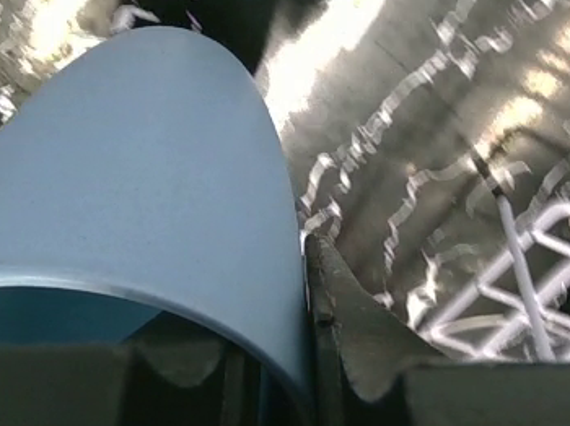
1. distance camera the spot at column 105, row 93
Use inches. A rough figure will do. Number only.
5
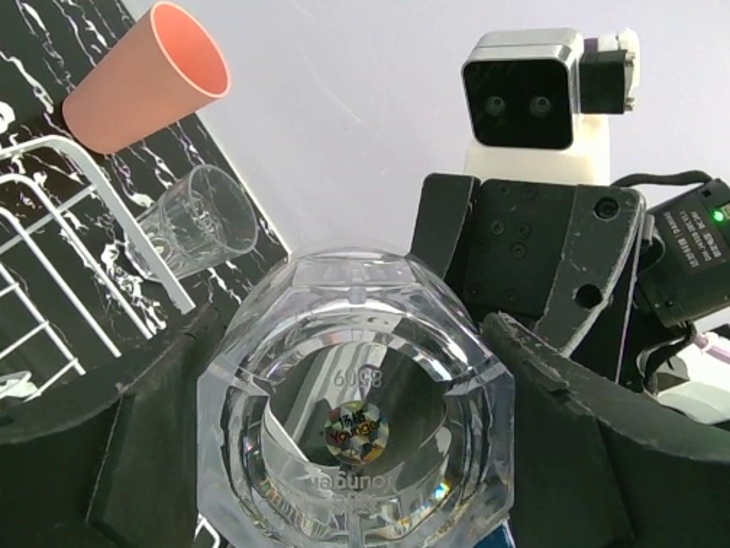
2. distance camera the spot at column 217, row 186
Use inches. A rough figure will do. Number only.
19
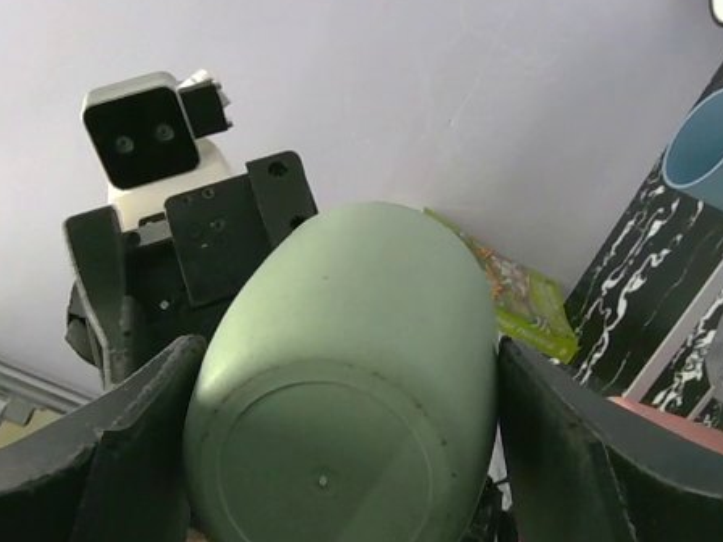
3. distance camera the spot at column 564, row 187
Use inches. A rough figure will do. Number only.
29
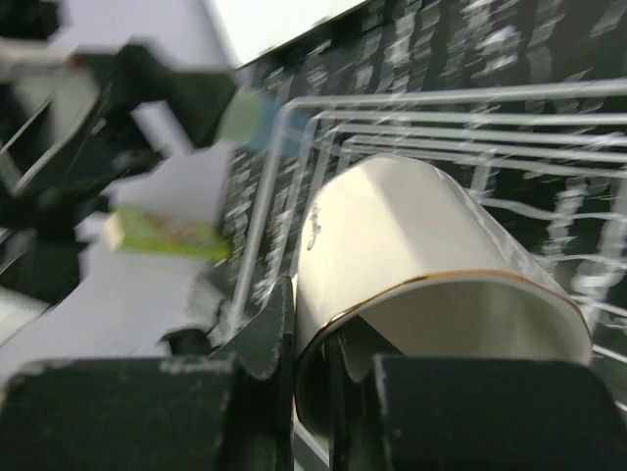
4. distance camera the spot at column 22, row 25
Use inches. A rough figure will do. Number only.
10
